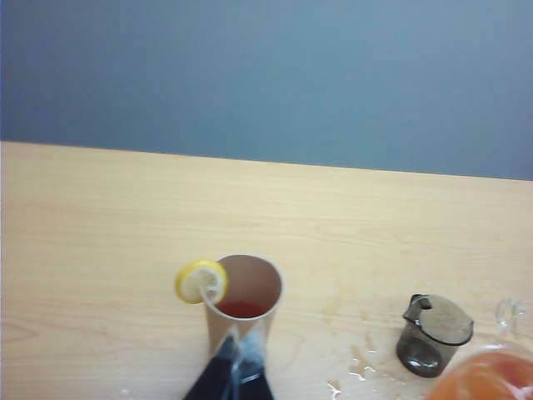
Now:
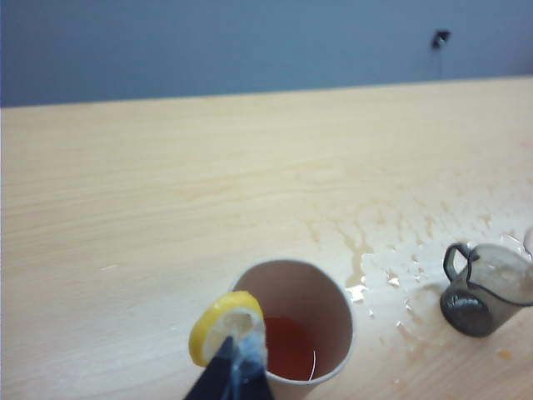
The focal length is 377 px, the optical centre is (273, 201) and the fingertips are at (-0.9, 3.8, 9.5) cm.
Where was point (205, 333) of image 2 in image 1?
[183, 276]
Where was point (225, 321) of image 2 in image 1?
[199, 274]
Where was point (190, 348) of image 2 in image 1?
[175, 284]
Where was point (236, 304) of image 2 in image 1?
[208, 266]
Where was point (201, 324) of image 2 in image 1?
[183, 270]
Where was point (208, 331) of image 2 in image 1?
[186, 275]
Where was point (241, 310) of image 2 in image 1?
[210, 270]
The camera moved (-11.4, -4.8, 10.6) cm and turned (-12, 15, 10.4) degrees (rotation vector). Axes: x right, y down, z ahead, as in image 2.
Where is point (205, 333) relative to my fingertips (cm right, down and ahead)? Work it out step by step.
In image 1: (183, 276)
Lens distortion: small
Without the rotation = (183, 276) rotated by (12, -15, -10.4) degrees = (83, 225)
Parallax in x = 83 - 205 = -122 px
Pixels from centre = 83 - 273 = -190 px
Depth = (focal length × move right - pixels from centre × move ahead) / parallax = (377 × (-11.4) - (-190) × 10.6) / (-122) = (-4297.8 - (-2014)) / (-122) = -2283.8 / (-122) = 18.7 cm
Right of the camera = (x - centre x) × depth / focal length = (205 - 273) × 18.7 / 377 = -3.4 cm
Down from the camera = (y - centre y) × depth / focal length = (333 - 201) × 18.7 / 377 = 6.5 cm
Offset = (right, down, depth) - fingertips = (-3.4, 6.5, 18.7) - (-0.9, 3.8, 9.5) = (-2.5, 2.7, 9.2) cm
If I closed now, would that point be between the fingertips? no
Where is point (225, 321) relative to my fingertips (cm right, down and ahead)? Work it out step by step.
In image 1: (199, 274)
Lens distortion: small
Without the rotation = (199, 274) rotated by (12, -15, -10.4) degrees = (100, 219)
Parallax in x = 100 - 225 = -125 px
Pixels from centre = 100 - 273 = -173 px
Depth = (focal length × move right - pixels from centre × move ahead) / parallax = (377 × (-11.4) - (-173) × 10.6) / (-125) = (-4297.8 - (-1833.8)) / (-125) = -2464 / (-125) = 19.7 cm
Right of the camera = (x - centre x) × depth / focal length = (225 - 273) × 19.7 / 377 = -2.5 cm
Down from the camera = (y - centre y) × depth / focal length = (321 - 201) × 19.7 / 377 = 6.3 cm
Offset = (right, down, depth) - fingertips = (-2.5, 6.3, 19.7) - (-0.9, 3.8, 9.5) = (-1.6, 2.5, 10.2) cm
If I closed now, would that point be between the fingertips? no
